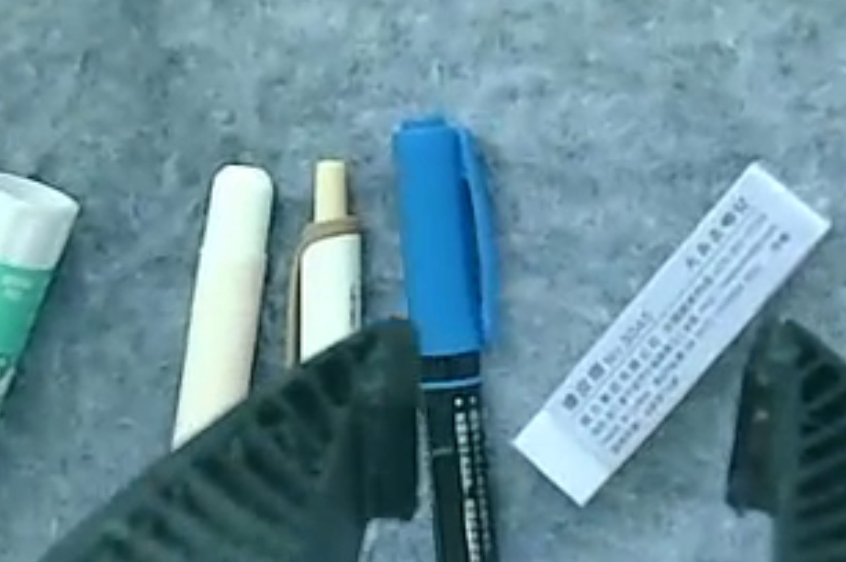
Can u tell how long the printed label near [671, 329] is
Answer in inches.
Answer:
Probably 2.3 inches.
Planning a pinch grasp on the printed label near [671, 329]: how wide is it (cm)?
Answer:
1.5 centimeters
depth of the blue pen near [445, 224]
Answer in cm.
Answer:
Estimated at 20.9 centimeters.
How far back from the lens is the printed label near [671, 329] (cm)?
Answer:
About 19.0 centimeters from the camera.
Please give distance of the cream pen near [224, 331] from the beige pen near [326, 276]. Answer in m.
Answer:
About 0.022 meters.
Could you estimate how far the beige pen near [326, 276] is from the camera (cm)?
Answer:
Looks like 21.6 centimeters.
